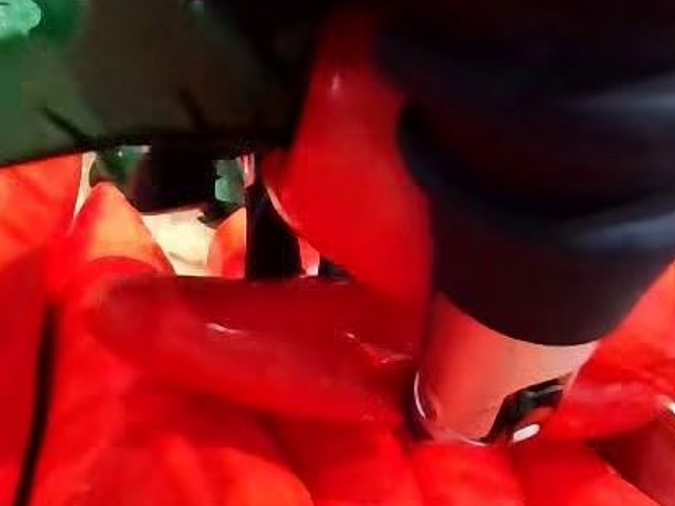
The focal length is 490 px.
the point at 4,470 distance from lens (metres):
0.089
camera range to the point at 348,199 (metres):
0.070
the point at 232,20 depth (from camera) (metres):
0.068
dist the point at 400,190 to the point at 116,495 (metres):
0.070
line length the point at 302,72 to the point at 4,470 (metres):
0.090
